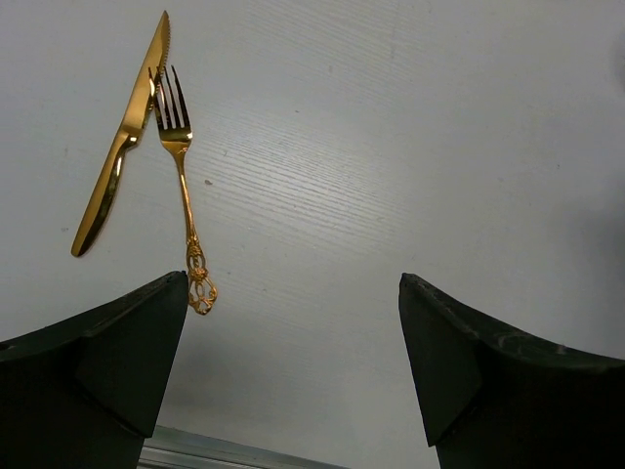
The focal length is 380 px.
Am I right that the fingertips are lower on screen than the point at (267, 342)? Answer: Nope.
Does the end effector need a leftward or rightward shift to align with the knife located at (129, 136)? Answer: Looks like left.
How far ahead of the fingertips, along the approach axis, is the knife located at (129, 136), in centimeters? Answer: Something like 18 centimeters.
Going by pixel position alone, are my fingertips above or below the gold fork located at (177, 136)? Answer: In the image, the fingertips are below the gold fork located at (177, 136).
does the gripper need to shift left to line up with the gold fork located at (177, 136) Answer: Yep
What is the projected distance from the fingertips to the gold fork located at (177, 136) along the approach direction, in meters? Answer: Around 0.19 meters to go.
